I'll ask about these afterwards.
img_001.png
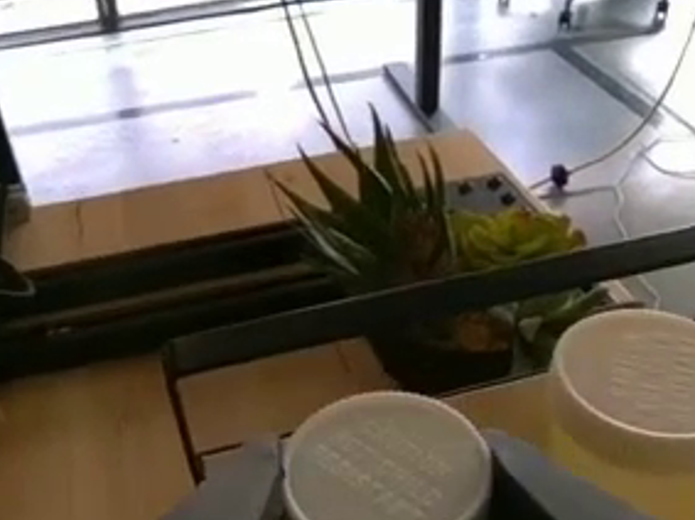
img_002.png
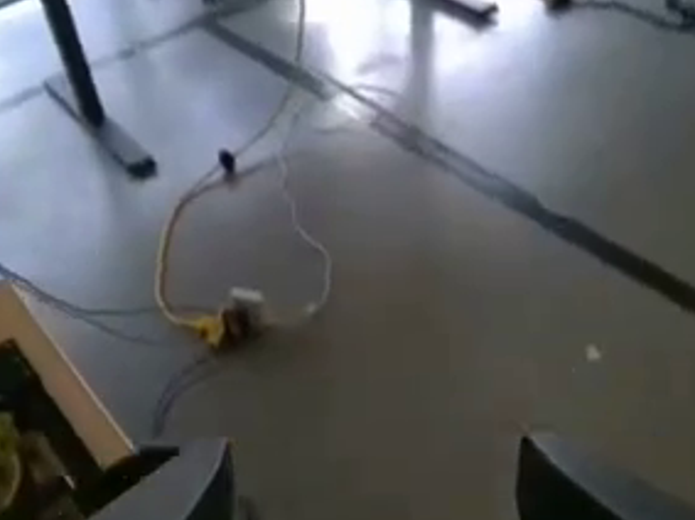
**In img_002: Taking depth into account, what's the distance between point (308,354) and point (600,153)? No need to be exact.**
106 centimeters.

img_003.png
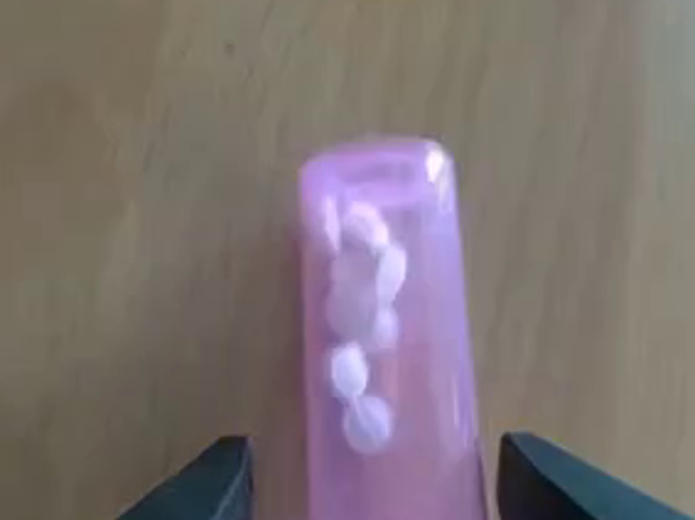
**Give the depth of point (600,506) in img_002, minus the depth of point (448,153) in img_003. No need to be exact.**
-5 centimeters.

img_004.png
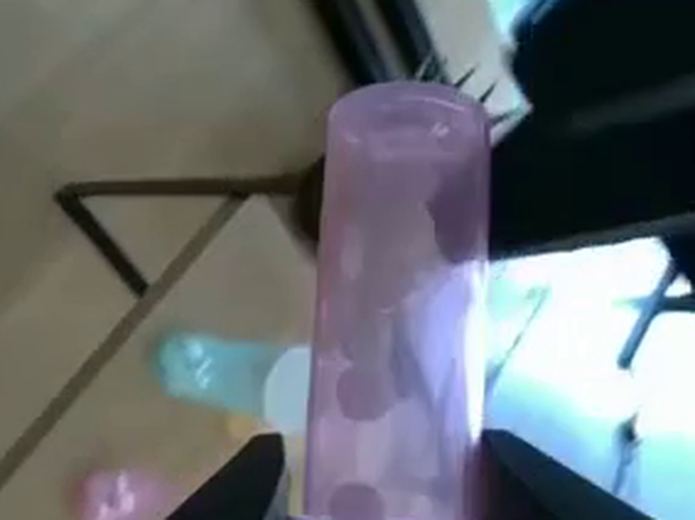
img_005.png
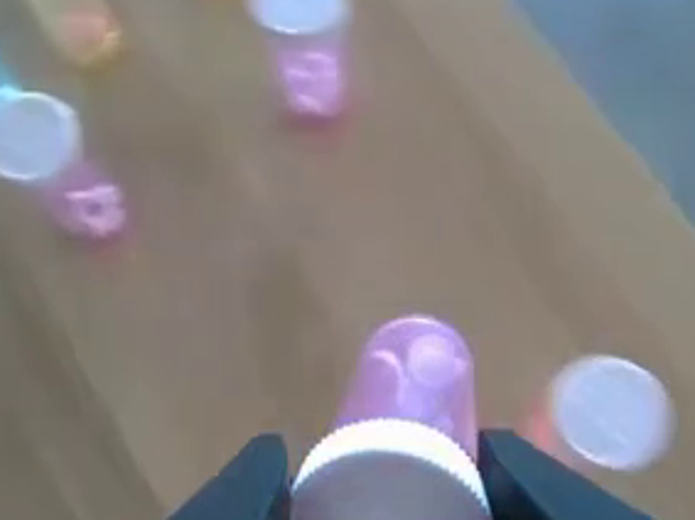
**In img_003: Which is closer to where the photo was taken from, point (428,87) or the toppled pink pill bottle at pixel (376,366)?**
The toppled pink pill bottle at pixel (376,366).

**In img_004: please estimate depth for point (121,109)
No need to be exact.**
43 centimeters.

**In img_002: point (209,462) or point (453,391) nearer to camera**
Point (209,462).

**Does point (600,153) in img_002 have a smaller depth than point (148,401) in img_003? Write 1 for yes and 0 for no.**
0

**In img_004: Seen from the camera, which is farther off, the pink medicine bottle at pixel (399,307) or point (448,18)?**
Point (448,18).

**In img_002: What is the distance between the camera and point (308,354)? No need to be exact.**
177 centimeters.

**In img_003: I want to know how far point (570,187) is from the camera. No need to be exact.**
14 centimeters.

